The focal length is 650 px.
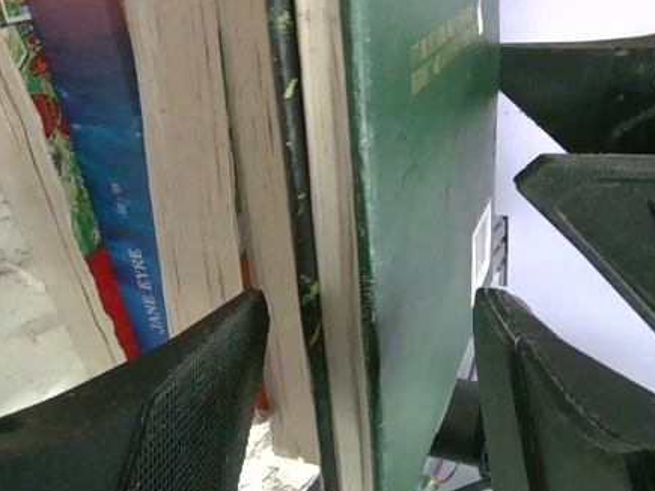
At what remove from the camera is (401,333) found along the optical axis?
0.149 m

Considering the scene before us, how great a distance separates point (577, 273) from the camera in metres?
0.731

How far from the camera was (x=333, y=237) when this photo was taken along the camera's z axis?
0.413 ft

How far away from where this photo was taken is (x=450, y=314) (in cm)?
19.6

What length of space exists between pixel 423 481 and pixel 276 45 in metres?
0.445

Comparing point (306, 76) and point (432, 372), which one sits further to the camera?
point (432, 372)

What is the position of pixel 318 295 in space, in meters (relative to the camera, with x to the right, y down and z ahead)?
(-0.001, 0.010, 0.133)

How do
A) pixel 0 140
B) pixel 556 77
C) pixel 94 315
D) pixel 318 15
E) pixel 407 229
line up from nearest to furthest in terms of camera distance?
pixel 318 15 → pixel 407 229 → pixel 0 140 → pixel 94 315 → pixel 556 77

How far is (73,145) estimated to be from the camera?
180 mm

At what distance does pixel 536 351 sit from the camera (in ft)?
0.327

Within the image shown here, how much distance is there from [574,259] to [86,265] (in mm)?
642

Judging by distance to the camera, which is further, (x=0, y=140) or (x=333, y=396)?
(x=0, y=140)

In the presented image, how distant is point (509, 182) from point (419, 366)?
22.85 inches

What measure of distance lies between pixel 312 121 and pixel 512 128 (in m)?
0.605

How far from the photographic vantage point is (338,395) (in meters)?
0.143

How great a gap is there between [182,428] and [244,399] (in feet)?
0.114

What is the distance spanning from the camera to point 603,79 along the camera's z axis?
24.6cm

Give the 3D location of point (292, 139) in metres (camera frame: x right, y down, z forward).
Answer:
(-0.006, -0.019, 0.118)

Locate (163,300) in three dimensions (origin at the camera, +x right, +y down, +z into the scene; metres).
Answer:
(-0.047, 0.016, 0.196)

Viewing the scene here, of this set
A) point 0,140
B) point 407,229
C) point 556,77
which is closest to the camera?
point 407,229

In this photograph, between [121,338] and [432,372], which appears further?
[121,338]

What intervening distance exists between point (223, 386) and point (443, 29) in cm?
9.8

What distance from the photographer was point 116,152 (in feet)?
0.577
